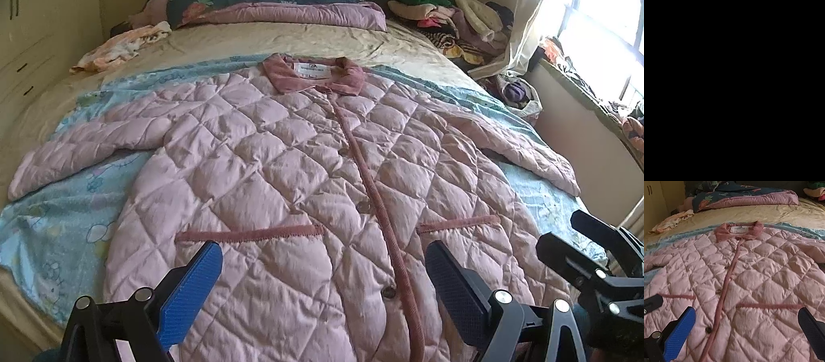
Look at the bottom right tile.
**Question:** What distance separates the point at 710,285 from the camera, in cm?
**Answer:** 32cm

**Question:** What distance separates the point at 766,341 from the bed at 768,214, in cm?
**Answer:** 89cm

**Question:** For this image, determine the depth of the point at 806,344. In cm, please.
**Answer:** 17cm

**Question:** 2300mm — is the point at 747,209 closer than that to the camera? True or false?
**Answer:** true

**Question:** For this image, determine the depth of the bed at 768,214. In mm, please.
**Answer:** 858mm

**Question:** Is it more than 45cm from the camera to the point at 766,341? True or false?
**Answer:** false

